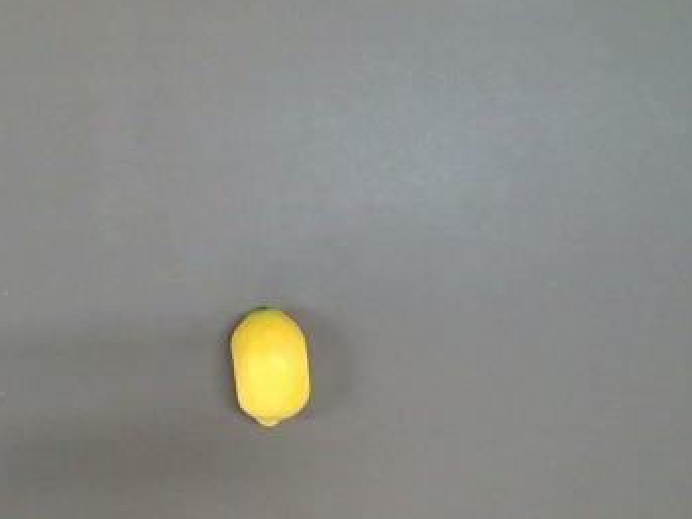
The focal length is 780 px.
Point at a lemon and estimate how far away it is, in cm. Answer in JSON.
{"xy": [271, 352], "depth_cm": 57.0}
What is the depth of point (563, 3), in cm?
59.0
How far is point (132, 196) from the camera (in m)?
0.626
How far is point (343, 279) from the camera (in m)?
0.625
